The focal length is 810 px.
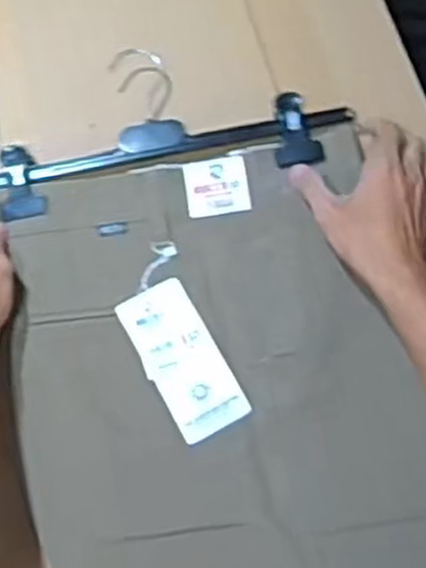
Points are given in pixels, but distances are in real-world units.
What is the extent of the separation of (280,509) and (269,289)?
166 mm

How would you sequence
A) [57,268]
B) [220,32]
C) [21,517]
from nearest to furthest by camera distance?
[21,517], [57,268], [220,32]

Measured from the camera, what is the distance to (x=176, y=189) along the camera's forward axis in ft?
2.236

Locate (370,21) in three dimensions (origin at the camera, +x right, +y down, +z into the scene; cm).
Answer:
(14.7, -24.5, 74.3)

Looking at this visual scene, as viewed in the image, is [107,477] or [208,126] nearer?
[107,477]

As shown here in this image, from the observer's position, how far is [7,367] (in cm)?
62.7

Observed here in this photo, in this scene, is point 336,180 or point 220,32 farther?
point 220,32

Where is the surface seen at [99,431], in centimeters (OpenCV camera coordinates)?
(-8.4, 10.9, 60.7)

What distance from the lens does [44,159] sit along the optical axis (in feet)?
2.306

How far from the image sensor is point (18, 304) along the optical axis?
2.125 feet

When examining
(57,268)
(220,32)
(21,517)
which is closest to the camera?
(21,517)

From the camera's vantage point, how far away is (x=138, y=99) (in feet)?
2.382

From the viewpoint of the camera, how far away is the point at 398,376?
0.619 meters

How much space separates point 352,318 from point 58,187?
26.8 centimetres

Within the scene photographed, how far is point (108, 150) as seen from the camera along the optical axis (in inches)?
27.49

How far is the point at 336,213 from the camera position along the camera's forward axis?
0.611m

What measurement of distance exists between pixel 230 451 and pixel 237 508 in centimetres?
4.1

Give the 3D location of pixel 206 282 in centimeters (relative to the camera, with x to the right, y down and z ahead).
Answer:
(-0.5, -0.2, 65.1)

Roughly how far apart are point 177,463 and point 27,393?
4.91 inches

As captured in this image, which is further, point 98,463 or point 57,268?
point 57,268

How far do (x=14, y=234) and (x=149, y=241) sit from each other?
0.373ft

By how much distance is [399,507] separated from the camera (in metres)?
0.585

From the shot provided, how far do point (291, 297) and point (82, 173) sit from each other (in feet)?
0.686
